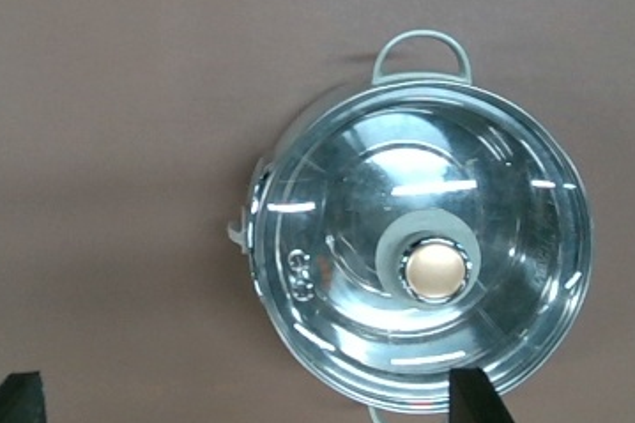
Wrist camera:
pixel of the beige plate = not visible
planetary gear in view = false
